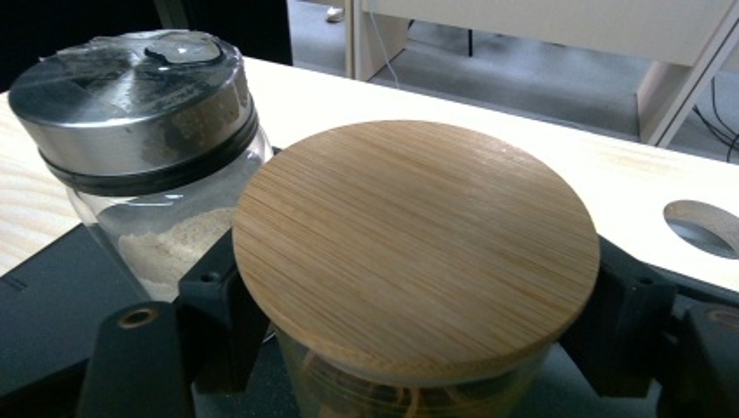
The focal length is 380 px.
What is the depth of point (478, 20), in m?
1.38
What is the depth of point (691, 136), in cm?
150.7
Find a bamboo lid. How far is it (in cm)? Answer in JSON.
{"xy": [417, 249], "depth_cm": 5.9}
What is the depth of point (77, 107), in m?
0.08
